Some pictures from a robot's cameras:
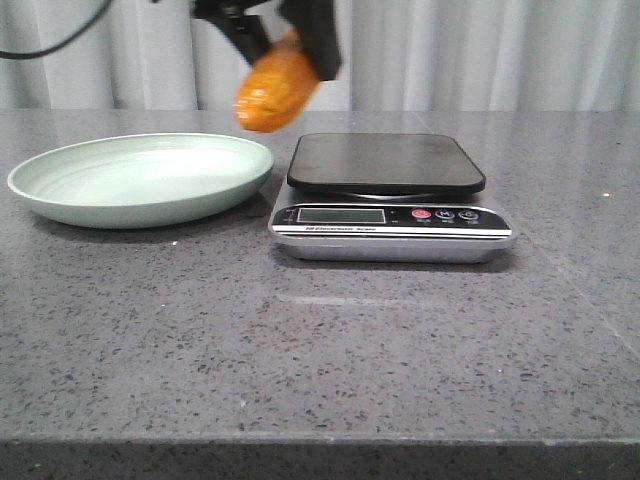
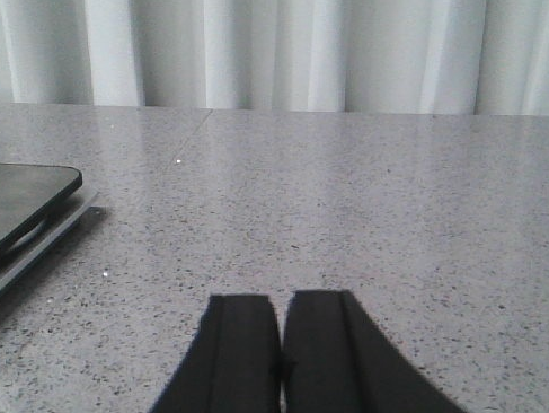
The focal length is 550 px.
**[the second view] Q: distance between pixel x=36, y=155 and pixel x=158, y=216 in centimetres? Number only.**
19.7

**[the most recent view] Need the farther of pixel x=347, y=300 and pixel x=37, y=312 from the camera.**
pixel x=37, y=312

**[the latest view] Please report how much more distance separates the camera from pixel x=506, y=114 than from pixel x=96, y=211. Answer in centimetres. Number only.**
28.2

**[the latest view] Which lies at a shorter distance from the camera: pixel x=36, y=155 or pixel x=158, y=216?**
pixel x=158, y=216

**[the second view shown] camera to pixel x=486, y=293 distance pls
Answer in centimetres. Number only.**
32.0

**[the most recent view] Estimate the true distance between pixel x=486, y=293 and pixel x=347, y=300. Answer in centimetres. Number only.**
24.4

